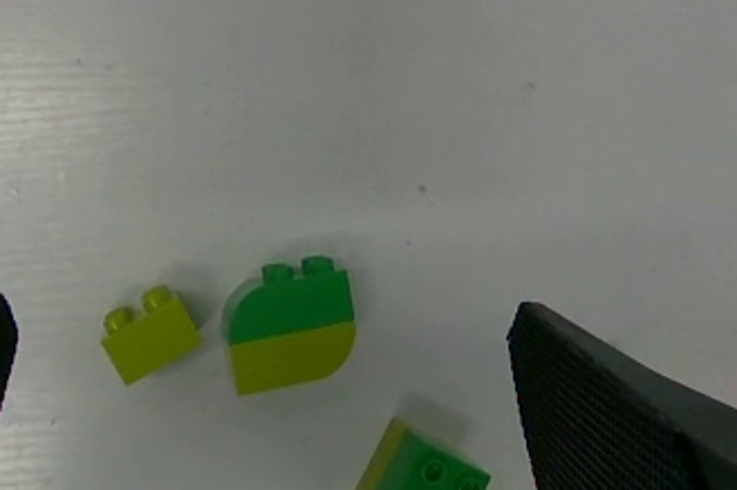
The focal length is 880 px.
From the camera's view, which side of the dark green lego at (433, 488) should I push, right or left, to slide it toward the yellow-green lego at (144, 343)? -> Right
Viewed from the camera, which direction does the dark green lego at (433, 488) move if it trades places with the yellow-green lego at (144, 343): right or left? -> Left
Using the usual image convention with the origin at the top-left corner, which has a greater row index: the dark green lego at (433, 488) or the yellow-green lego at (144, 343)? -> The dark green lego
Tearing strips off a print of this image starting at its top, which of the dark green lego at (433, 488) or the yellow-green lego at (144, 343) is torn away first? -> The yellow-green lego
